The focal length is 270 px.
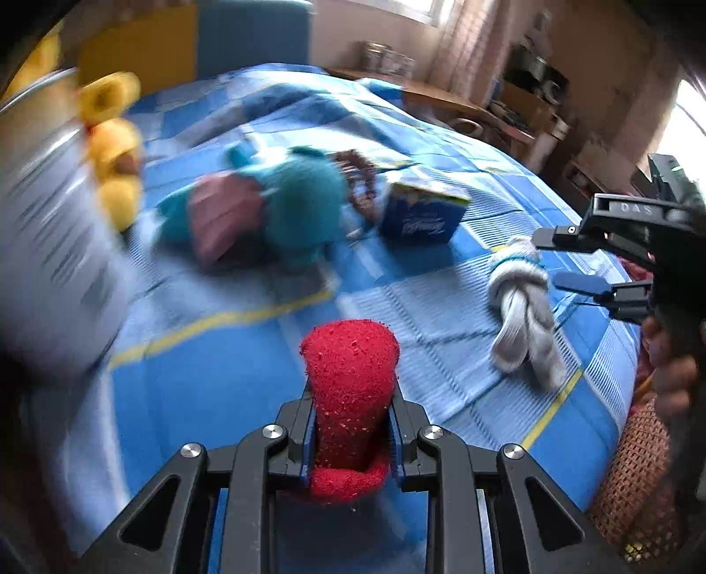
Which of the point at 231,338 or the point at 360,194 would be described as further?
the point at 360,194

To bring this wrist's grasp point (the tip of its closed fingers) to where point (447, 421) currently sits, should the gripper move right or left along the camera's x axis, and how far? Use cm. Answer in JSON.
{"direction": "right", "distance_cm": 5.7}

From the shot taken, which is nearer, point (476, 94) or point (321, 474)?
point (321, 474)

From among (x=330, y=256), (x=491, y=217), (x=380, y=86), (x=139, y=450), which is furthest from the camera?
(x=380, y=86)

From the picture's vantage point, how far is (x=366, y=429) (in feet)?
0.29

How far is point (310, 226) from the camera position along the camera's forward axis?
0.571 feet

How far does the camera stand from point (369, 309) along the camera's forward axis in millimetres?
181

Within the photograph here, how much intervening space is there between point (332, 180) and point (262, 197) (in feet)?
0.16

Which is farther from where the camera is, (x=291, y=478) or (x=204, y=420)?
(x=204, y=420)

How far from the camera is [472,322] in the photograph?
0.19 m

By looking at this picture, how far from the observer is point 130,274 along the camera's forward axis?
0.16 metres

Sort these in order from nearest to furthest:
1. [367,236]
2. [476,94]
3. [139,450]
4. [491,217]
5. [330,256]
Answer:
[139,450] → [330,256] → [367,236] → [491,217] → [476,94]

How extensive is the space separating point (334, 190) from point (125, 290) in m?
0.17

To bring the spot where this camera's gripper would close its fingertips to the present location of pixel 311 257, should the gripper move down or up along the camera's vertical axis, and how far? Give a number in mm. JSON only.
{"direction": "up", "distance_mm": 71}

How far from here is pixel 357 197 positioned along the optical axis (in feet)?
0.70

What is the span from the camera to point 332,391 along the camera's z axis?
91mm

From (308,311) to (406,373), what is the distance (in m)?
0.07

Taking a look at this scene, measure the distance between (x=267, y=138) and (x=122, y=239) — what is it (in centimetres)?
24.2

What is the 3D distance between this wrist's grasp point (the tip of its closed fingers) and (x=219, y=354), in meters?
0.08

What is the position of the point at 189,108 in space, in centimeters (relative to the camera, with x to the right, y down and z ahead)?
(-34.6, -42.8, 38.5)

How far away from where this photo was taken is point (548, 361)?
158 mm

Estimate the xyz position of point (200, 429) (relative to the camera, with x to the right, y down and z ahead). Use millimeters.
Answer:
(-78, 64, 116)

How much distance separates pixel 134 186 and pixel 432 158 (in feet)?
1.27

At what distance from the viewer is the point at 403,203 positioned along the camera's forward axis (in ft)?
0.66

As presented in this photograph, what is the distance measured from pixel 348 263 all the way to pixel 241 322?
9.0 centimetres

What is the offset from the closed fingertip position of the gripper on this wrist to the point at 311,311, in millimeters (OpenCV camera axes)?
(-24, -32, 41)

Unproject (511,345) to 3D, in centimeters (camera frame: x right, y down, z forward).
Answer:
(11.2, 2.6, 16.3)
